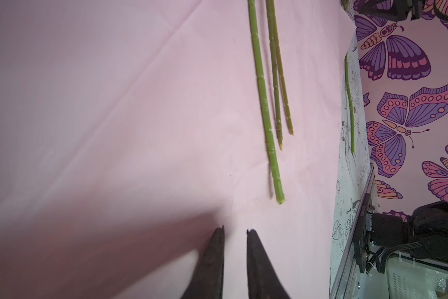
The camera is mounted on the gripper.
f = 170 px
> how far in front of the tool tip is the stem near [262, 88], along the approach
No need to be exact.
Roughly 67mm.
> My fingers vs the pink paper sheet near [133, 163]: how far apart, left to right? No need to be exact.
Left by 38mm.
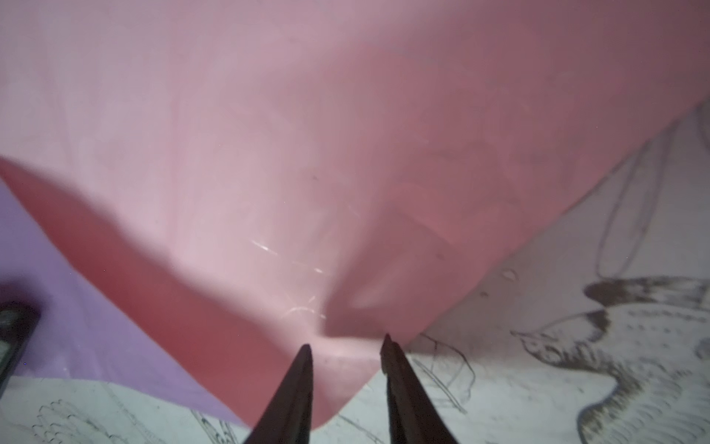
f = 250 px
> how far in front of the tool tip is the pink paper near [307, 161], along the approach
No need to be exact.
Roughly 16mm.
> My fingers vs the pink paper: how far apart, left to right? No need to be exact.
Left by 12mm.
